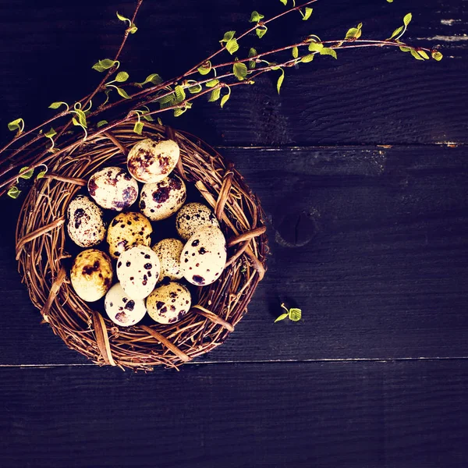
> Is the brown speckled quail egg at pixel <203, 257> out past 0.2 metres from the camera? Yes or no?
yes
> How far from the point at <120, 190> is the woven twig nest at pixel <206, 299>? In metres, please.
I'd say 0.082 metres.
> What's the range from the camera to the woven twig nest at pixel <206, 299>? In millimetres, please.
Around 451 millimetres.
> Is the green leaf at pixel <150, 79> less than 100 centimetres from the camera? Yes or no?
yes
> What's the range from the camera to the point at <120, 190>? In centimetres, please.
43.6 centimetres from the camera.
